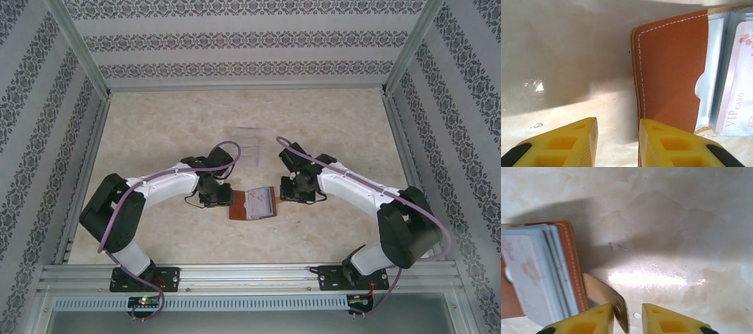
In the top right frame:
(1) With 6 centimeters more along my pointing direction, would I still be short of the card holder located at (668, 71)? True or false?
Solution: False.
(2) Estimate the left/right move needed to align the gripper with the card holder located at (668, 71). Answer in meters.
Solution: Right 0.031 meters.
